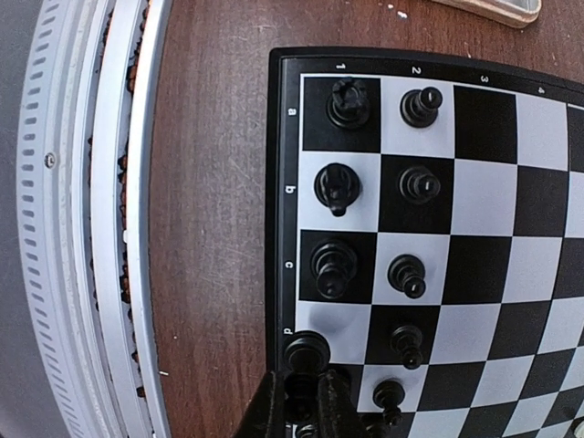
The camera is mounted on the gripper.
The depth at the surface at column 56, row 204 is 16.1 centimetres.
The surface at column 134, row 79 is at a depth of 14.8 centimetres.
The distance from the camera to the surface at column 430, row 188 is 10.9 centimetres.
Looking through the camera, the surface at column 68, row 13 is about 14.3 centimetres away.
Of the surface at column 421, row 167 and the surface at column 209, row 182, the lower depth value goes to the surface at column 421, row 167.
